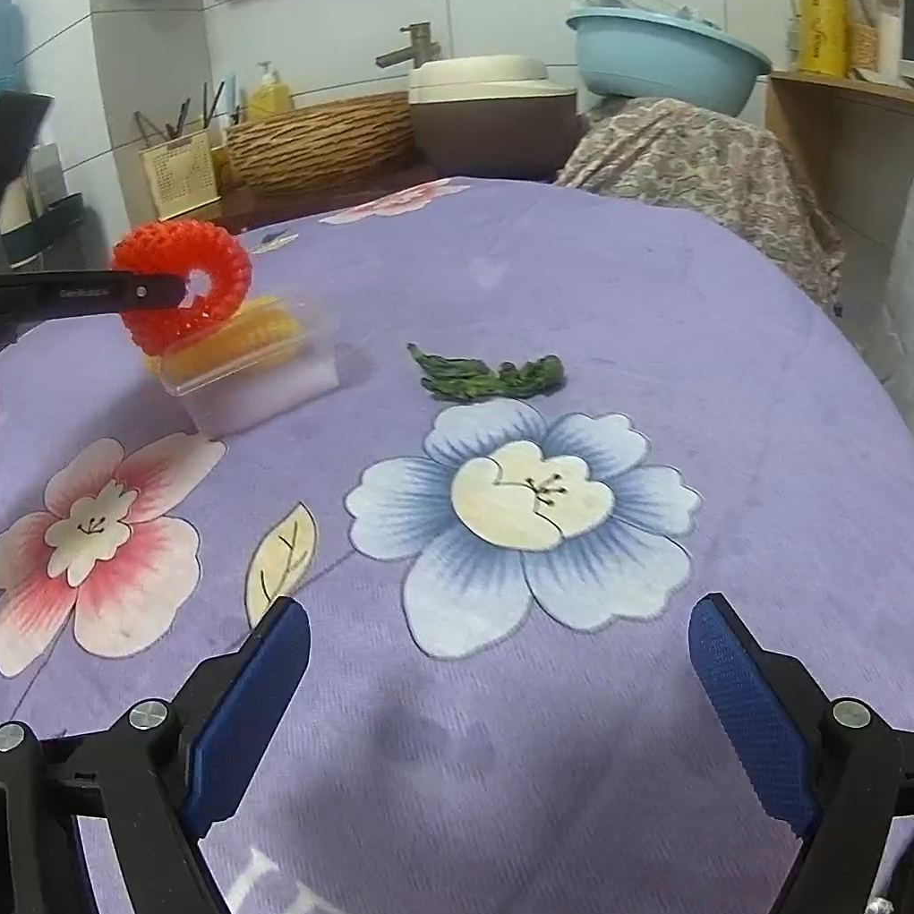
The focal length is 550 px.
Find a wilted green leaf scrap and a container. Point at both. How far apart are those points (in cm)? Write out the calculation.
Wilted green leaf scrap: pixel (489, 375), depth ≈ 28.0 cm
Container: pixel (256, 389), depth ≈ 27.2 cm
Offset across the image ≈ 12.4 cm
Depth offset = 28.0 − 27.2 = 0.8 cm
Distance = √(offset across the image² + depth offset²) = √(12.4² + 0.8²) = 12.4 cm
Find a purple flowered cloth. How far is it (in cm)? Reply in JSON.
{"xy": [634, 304], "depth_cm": 33.0}
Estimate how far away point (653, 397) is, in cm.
26.4
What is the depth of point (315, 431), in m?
0.262
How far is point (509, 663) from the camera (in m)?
0.164
